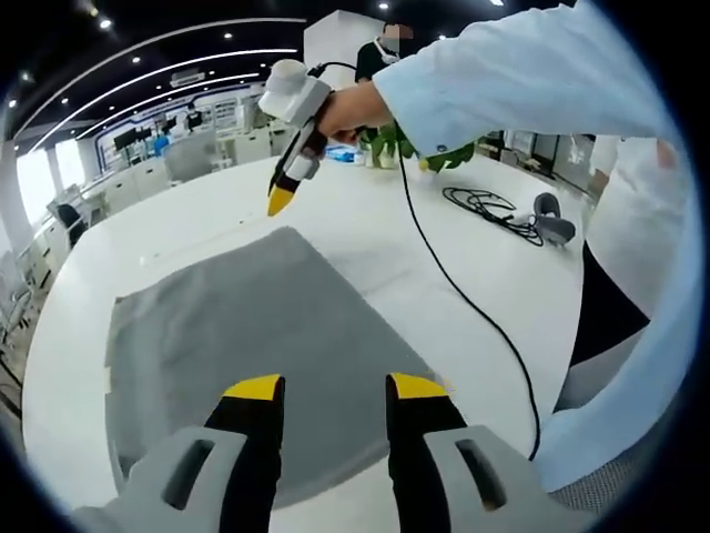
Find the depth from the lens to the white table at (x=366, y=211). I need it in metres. I'd say 0.485m.
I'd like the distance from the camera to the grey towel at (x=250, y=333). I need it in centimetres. About 24.4cm.
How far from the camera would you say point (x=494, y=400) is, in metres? Its depth is about 0.179m.
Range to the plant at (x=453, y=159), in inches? Depth: 21.4in.
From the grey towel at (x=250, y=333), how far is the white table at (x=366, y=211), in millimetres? Around 345mm.
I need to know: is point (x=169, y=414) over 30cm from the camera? no
